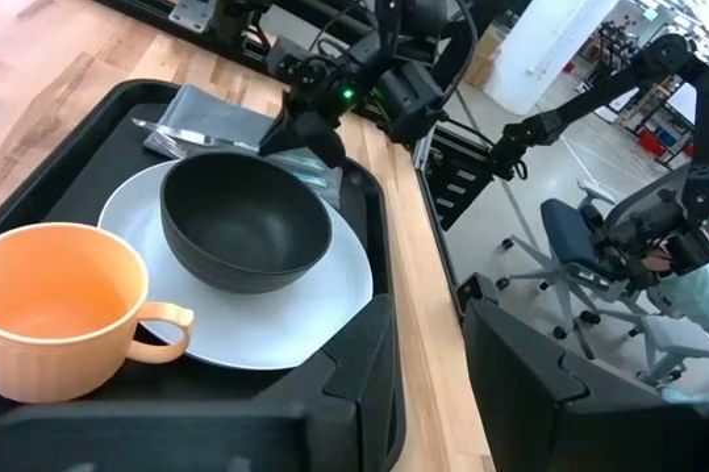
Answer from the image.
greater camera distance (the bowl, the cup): The bowl.
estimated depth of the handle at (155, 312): 284 mm.
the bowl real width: 148 mm.
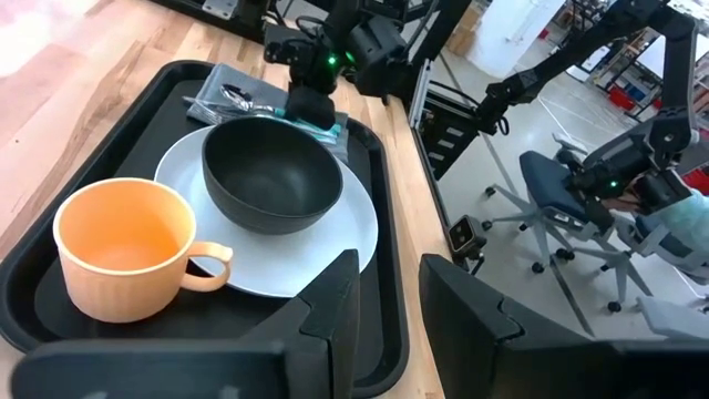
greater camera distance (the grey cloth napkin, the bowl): The grey cloth napkin.
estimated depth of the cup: 301 mm.
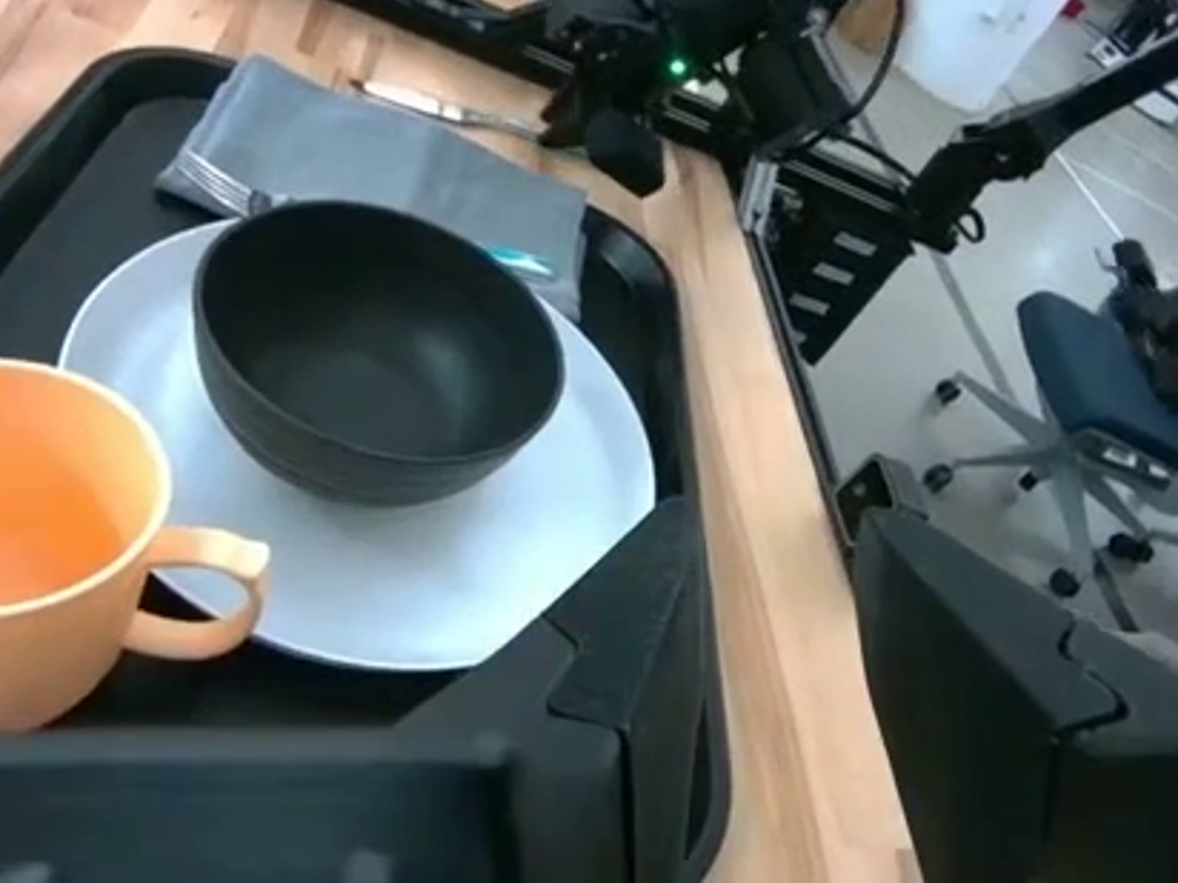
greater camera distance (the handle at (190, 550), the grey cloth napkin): The grey cloth napkin.
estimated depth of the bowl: 445 mm.
